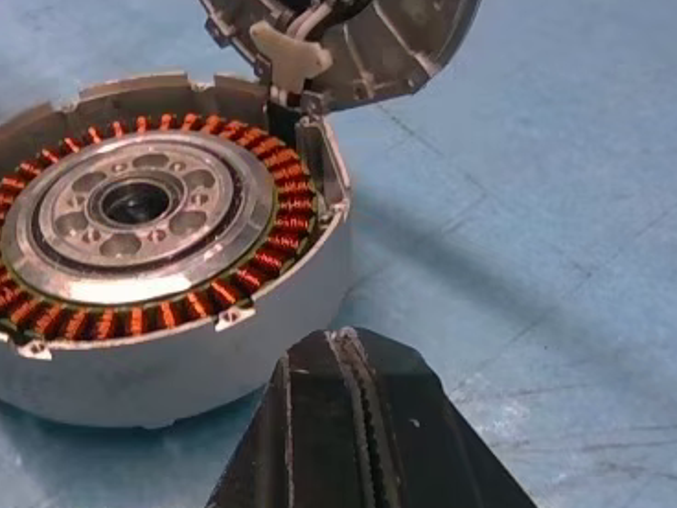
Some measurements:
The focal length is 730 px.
Question: Can you estimate how far the spot at pixel (306, 494) is from the spot at pixel (514, 324)? Report lengths in inches. No need to be exact. Just the number.
Answer: 4

Question: What depth would a depth sensor at the camera report for the spot at pixel (229, 356)? Report lengths in inches. No need to be exact. Just the number.
Answer: 5

Question: Tell me the distance between the camera and the spot at pixel (321, 407). Report lengths in inches. No need to be exact. Just the number.
Answer: 3

Question: Straight-line distance, the spot at pixel (617, 481) to the spot at pixel (173, 192)? Report lengths in inches. No need to be exact. Just the number.
Answer: 4

Question: Give me the range from the camera to the spot at pixel (617, 481). Report lengths in inches. No need to be exact. Just the number.
Answer: 6

